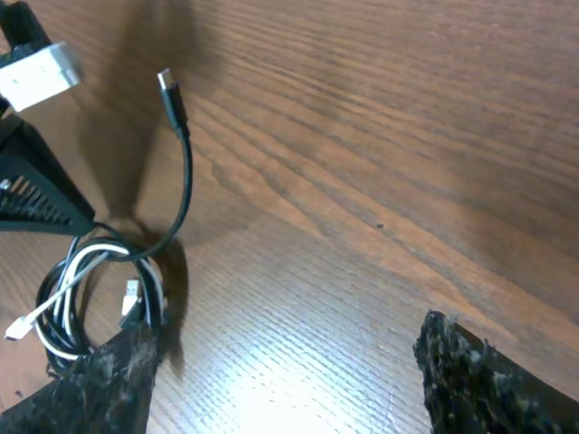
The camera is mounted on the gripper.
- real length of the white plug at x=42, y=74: 0.044 metres
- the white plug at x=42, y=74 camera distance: 0.216 metres
